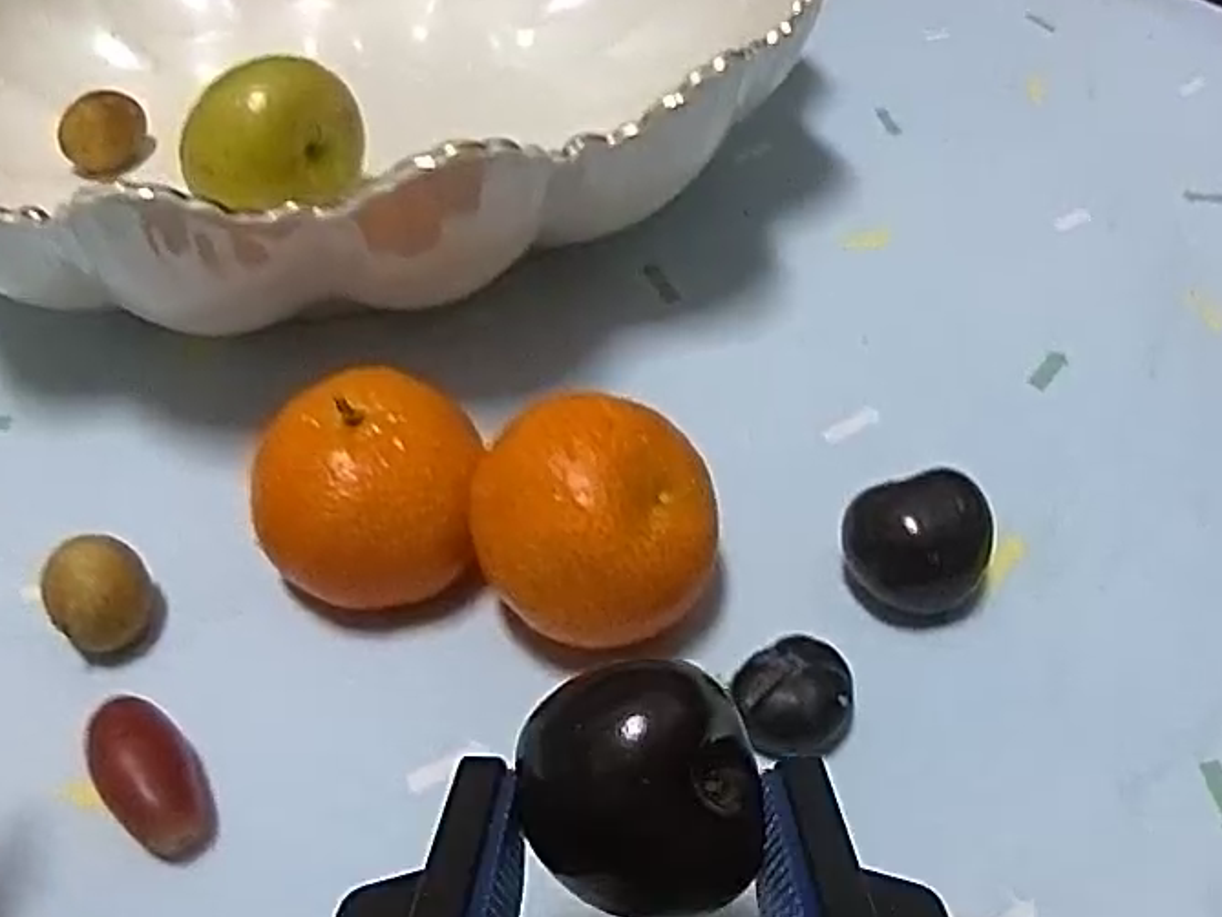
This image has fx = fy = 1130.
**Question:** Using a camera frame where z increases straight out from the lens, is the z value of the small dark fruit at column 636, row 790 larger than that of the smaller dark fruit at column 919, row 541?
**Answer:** no

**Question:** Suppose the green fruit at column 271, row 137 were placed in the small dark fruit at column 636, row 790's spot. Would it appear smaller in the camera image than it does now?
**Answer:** no

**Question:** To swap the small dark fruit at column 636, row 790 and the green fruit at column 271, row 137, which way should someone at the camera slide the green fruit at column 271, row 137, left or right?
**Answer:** right

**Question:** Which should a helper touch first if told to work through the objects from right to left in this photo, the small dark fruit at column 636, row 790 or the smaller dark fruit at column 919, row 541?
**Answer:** the smaller dark fruit

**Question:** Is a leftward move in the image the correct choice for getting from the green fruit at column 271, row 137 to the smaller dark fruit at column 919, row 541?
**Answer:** no

